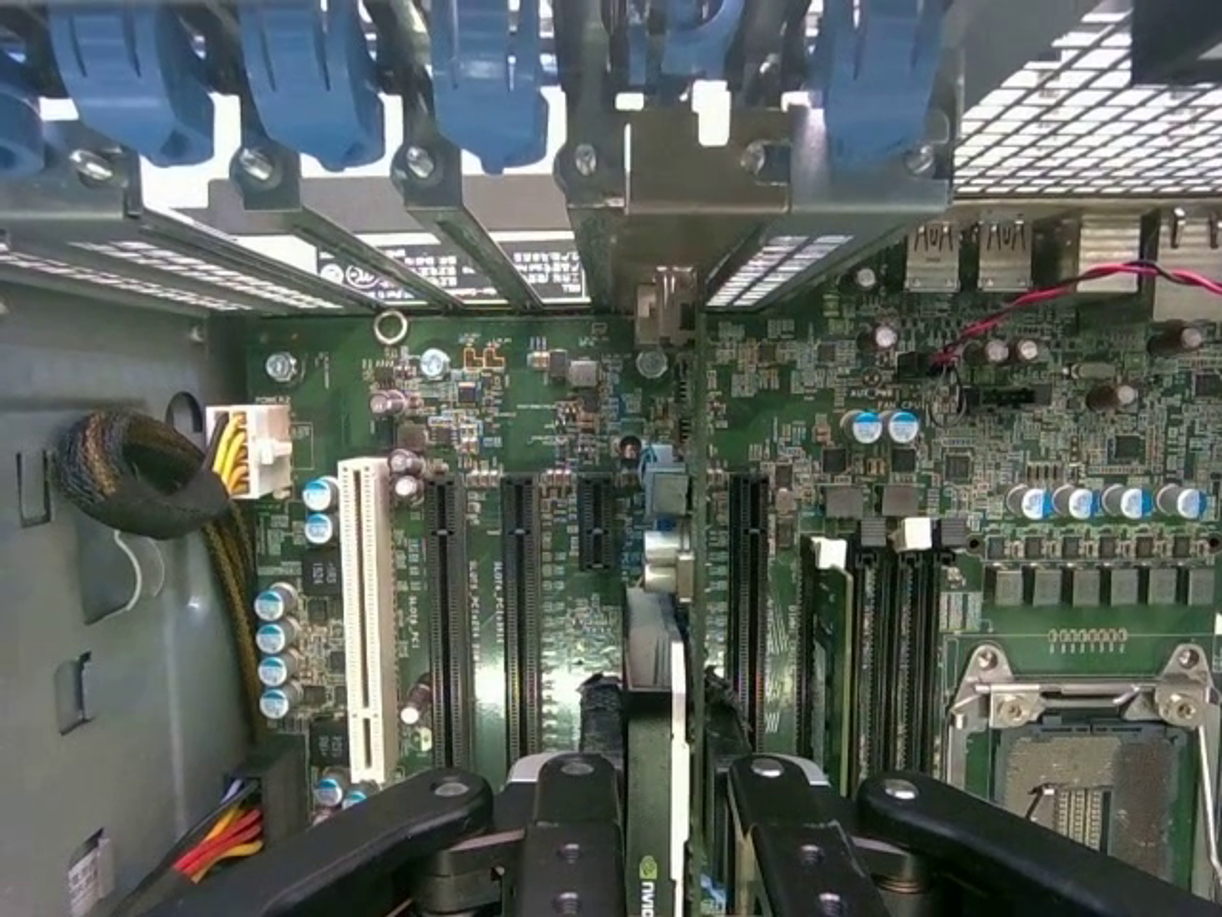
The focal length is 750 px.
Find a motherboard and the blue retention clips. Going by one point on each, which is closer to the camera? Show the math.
Motherboard: at (518, 402), depth ≈ 20.3 cm
Blue retention clips: at (308, 79), depth ≈ 7.8 cm
Depths: 7.8 < 20.3
Answer: blue retention clips
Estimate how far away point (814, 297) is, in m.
0.20
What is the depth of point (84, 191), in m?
0.09
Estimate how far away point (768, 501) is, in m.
0.20
